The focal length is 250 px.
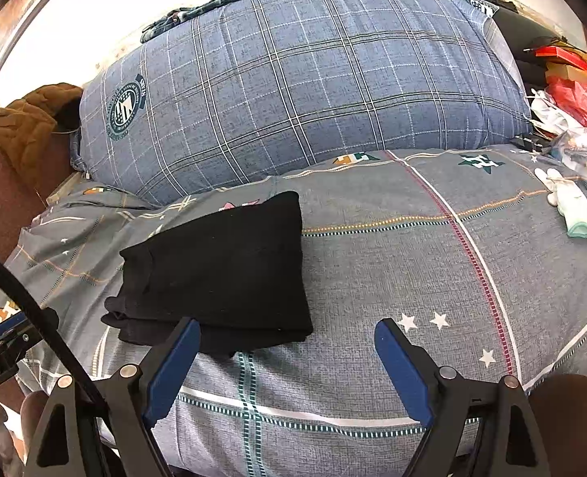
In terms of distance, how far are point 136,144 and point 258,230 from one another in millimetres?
508

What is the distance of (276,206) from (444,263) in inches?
7.08

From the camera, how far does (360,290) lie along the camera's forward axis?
0.737 ft

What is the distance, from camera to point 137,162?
1.693 feet

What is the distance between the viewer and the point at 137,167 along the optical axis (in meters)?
0.520

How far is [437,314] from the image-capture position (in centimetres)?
18.7

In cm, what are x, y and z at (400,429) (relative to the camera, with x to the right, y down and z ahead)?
(8.0, 13.8, 13.0)

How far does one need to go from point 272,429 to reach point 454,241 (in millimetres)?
256

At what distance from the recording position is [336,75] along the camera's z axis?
1.406ft

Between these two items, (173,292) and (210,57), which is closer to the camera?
(173,292)

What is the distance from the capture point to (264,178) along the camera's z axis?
0.495m

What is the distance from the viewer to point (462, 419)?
4.5 cm

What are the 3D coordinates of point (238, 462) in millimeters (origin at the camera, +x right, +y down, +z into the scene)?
(-44, 184, 140)

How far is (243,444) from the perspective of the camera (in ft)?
0.492

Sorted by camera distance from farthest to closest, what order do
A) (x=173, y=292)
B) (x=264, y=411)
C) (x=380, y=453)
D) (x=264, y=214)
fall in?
(x=264, y=214)
(x=173, y=292)
(x=264, y=411)
(x=380, y=453)

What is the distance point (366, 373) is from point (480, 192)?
29.3 centimetres

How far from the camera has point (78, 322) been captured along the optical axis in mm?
289

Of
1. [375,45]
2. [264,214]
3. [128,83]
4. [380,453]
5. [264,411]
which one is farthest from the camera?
[128,83]

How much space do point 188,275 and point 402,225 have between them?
0.233 m

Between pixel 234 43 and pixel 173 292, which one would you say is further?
pixel 234 43

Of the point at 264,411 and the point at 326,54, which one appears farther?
the point at 326,54

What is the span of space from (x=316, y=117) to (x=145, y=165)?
41.8cm

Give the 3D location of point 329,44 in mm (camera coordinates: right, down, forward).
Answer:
(78, -410, 404)
